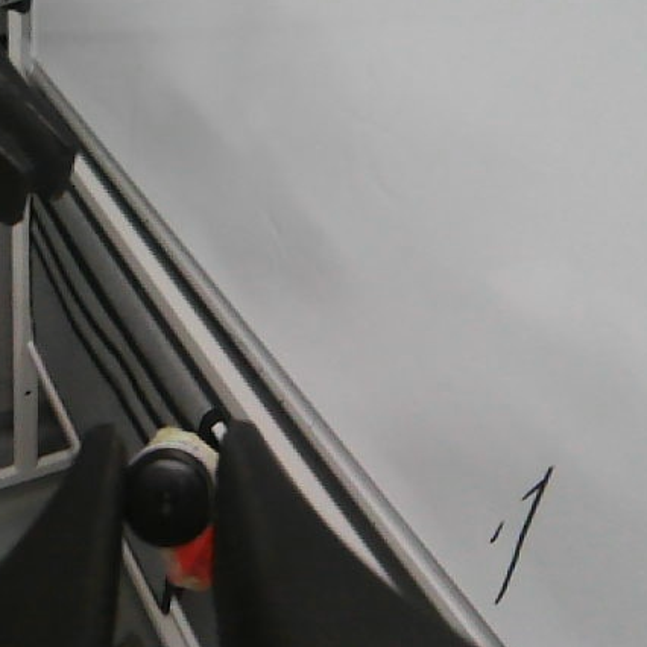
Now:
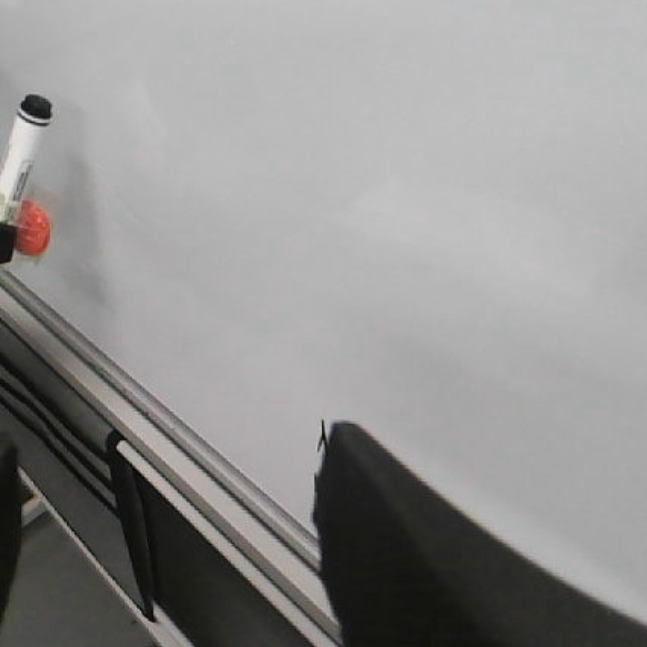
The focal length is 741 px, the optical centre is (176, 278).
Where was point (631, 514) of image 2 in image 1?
out of view
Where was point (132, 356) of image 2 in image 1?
[291, 337]
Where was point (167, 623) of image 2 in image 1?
[177, 624]
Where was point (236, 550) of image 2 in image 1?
hidden
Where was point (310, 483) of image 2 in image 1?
[482, 535]
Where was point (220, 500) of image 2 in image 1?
[332, 519]
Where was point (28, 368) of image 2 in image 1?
[135, 319]
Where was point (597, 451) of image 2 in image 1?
out of view
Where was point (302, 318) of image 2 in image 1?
[583, 350]
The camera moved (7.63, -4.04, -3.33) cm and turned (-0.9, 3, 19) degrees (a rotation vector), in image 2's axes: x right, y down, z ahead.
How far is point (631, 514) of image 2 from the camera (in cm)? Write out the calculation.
Same point in image 1: out of view, so can't triangulate
Depth ~ 22.2 cm
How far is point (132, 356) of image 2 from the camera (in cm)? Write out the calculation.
Same point in image 1: (291, 337)
Lens distortion: small
Corrected for the turn = (291, 337) rotated by (0.9, -3, -19) degrees = (263, 291)
Shift in x = 263 - 132 = 131 px
Pixels from centre = 263 - 176 = 87 px
Depth = (focal length * move right - pixels from centre * move ahead) / shift = (741 * 7.63 - 87 * (-3.33)) / 131 = (5653.83 - (-289.71)) / 131 = 5943.54 / 131 = 45.4 cm
